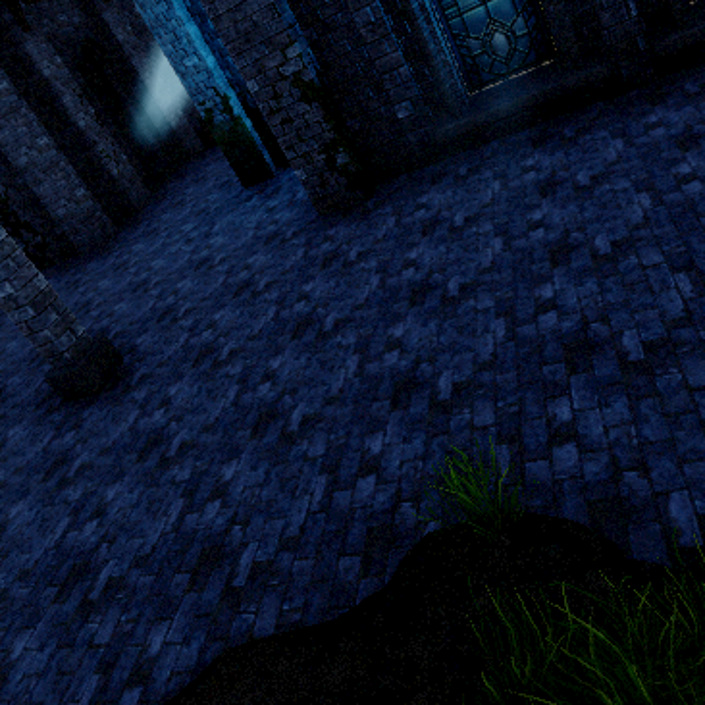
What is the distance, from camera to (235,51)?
8.32 m

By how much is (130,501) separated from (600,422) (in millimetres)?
4380

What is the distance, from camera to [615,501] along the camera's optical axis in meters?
3.94

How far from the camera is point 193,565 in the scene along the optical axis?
5.17 m

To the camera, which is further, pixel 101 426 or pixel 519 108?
pixel 519 108

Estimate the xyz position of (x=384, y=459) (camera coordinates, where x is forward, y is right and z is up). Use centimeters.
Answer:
(508, 24, -80)

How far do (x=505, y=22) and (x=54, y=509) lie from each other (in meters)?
8.44

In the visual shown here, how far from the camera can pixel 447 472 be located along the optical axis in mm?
4686

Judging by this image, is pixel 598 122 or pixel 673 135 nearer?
pixel 673 135

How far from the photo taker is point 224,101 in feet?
39.8

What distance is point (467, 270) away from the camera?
21.8ft

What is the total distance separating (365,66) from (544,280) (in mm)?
4768

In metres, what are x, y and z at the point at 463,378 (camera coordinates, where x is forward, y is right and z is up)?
(5.37, 0.93, -0.18)

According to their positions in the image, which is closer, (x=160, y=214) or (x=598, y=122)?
(x=598, y=122)

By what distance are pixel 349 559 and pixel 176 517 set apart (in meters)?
1.96

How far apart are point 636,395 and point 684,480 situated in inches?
29.2

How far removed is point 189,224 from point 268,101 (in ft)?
17.0

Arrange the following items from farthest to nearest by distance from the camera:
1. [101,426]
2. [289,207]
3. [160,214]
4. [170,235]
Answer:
[160,214], [170,235], [289,207], [101,426]

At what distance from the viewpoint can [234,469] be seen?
5.87 m

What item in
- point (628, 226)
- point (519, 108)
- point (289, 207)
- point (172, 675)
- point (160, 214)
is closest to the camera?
point (172, 675)

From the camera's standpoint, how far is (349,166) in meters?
9.21

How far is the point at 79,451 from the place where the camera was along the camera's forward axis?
748cm

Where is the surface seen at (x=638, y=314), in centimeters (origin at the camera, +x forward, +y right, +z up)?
(499, 226, 33)
